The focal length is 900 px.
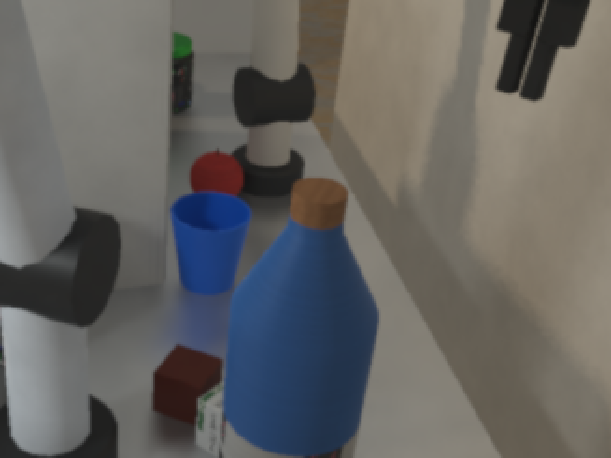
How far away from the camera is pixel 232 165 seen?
1.079 meters

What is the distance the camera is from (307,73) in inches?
43.17

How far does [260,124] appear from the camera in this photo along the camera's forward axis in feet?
3.583

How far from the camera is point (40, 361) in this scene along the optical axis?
0.622 m

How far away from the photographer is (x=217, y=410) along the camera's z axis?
0.713 metres

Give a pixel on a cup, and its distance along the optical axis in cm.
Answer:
(208,249), 89.6 cm

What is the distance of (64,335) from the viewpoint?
0.619 m
